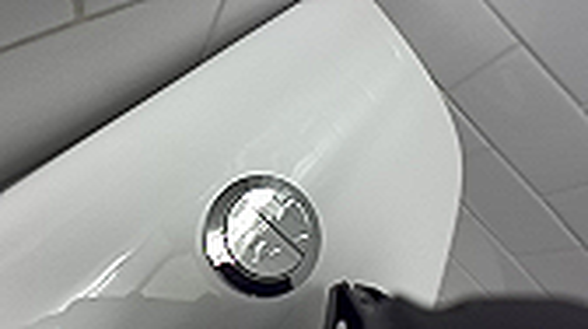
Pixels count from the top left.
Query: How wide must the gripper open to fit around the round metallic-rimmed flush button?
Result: 6.0 cm.
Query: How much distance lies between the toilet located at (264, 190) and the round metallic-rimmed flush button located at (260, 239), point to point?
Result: 2.6 cm.
